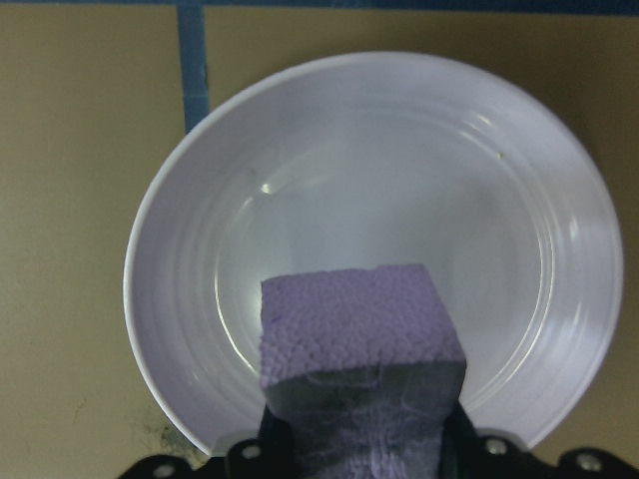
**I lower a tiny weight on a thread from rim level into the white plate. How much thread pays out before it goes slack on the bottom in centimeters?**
roughly 2.4 centimeters

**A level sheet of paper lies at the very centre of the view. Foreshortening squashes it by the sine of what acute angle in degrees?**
roughly 71 deg

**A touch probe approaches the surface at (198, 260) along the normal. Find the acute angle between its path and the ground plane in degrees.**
roughly 64 deg

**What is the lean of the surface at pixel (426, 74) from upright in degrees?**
roughly 49 deg

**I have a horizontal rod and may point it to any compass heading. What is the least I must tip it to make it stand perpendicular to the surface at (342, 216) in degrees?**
roughly 89 deg

